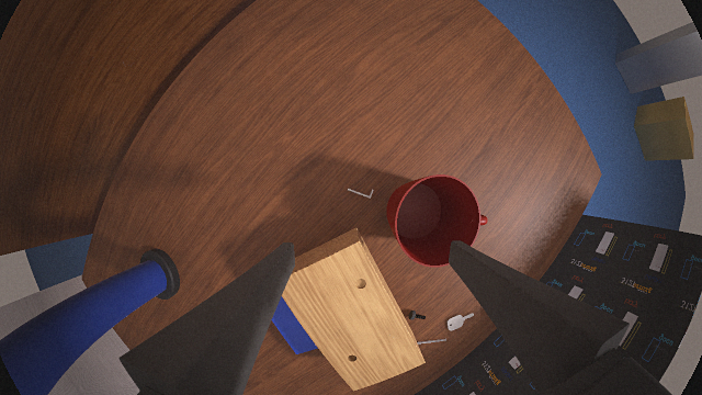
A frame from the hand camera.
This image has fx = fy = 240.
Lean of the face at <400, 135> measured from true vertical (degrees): 90 degrees
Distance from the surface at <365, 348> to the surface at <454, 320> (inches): 6.5 in
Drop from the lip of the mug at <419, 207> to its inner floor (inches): 3.6 in
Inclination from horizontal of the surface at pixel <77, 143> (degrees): 90 degrees
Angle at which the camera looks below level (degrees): 87 degrees
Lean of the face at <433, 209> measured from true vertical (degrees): 90 degrees
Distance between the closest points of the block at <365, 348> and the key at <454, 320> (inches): 2.3 in
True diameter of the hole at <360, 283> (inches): 0.5 in
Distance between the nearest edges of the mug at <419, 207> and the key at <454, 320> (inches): 5.7 in
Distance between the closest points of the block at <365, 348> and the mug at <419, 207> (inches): 1.3 in
